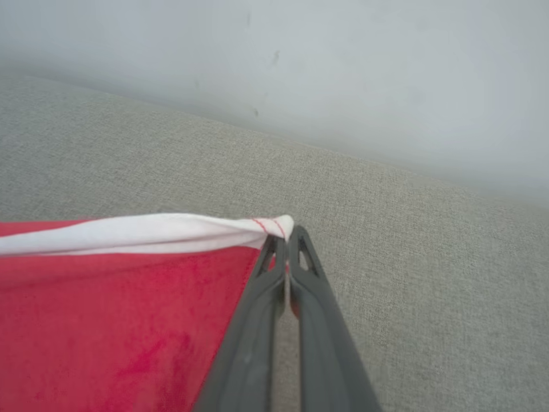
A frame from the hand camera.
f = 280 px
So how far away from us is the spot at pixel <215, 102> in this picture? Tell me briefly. Around 426 millimeters.
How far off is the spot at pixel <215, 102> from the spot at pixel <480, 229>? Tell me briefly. Close to 369 millimeters.
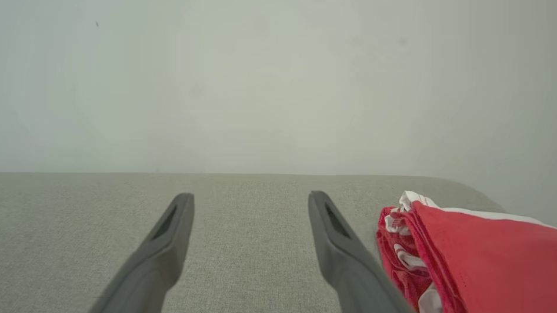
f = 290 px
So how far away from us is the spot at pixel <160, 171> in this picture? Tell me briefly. Around 646 millimeters.
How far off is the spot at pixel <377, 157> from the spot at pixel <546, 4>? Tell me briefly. Close to 371 millimeters.
